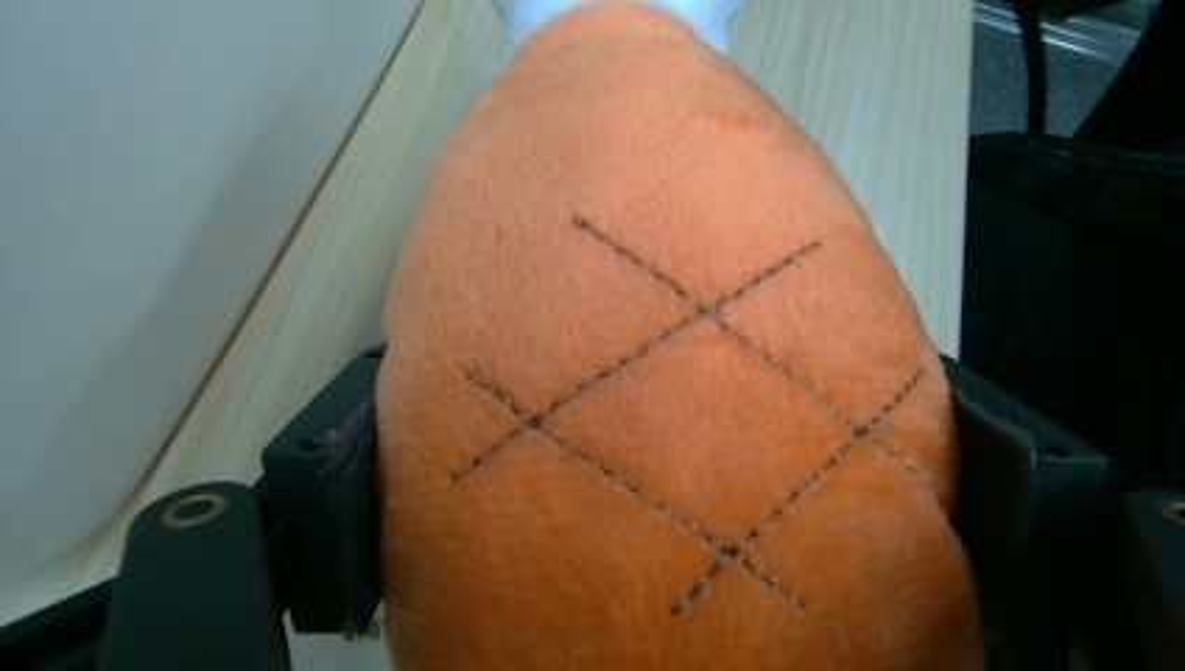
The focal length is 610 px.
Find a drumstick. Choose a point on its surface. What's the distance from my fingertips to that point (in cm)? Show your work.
Where the fingertips would meet: at (644, 376), depth ≈ 11.4 cm
Drumstick: at (658, 378), depth ≈ 6.3 cm
Forward = object depth - fingertip depth = 6.3 - 11.4 = -5.1 cm
Right of the fingertips ≈ -0.3 cm
Down from the fingertips ≈ -0.3 cm
Straight-line distance = sqrt(forward^2 + right^2 + down^2) = sqrt((-5.1)^2 + (-0.3)^2 + (-0.3)^2) = 5.1 cm
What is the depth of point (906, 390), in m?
0.068
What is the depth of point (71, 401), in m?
0.131
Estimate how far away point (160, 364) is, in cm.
15.1
